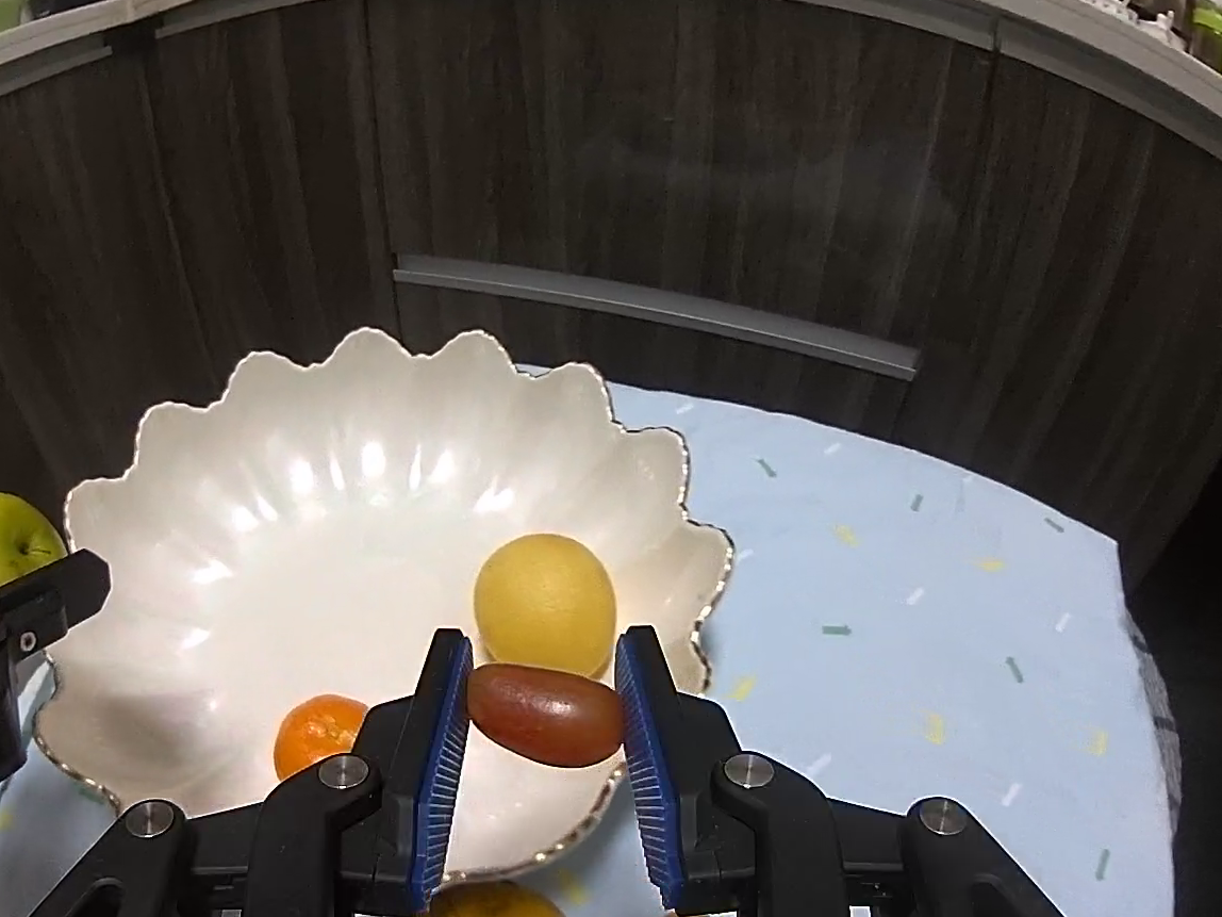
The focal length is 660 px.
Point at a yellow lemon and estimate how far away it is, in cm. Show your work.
Position in the image: (541, 594)
Endpoints: (474, 588), (615, 613)
Apparent span = √((615 − 474)² + (613 − 588)²) = 143 px
True span ≈ 5.5 cm
Depth = focal length × true span / apparent span = 660 × 5.5 / 143 = 25.4 cm
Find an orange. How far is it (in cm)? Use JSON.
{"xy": [321, 729], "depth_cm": 20.4}
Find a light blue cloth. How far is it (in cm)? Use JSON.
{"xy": [913, 633], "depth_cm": 27.8}
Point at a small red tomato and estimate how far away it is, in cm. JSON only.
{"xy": [564, 719], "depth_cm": 10.2}
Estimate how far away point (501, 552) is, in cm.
25.3
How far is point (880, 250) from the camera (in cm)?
52.3
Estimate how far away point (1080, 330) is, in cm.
47.2
